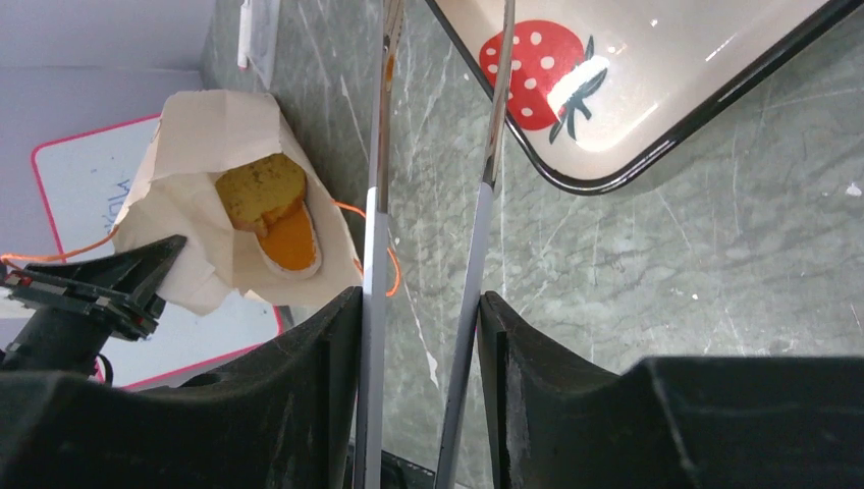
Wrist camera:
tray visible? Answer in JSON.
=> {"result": true}
